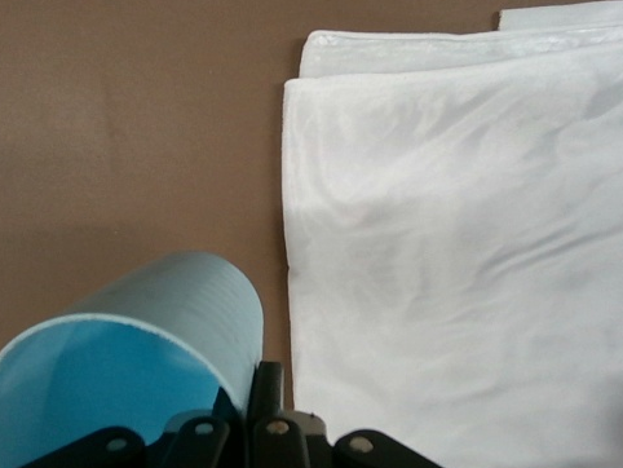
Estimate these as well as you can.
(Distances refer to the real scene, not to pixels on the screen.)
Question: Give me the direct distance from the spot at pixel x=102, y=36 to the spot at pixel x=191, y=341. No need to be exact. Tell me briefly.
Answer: They're about 243 mm apart.

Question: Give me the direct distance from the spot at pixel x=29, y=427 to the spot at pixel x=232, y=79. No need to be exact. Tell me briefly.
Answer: They're about 220 mm apart.

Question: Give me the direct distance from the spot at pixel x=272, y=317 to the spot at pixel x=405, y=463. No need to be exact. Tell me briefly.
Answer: They're about 235 mm apart.

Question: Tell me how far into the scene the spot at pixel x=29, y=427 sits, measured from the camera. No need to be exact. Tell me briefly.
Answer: Approximately 150 mm.

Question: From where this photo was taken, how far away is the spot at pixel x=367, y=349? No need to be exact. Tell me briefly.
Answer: It's roughly 333 mm from the lens.

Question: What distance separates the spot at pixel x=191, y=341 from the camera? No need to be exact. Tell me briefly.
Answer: Close to 126 mm.

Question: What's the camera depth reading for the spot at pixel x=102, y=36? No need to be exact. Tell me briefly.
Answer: The spot at pixel x=102, y=36 sits about 293 mm away.

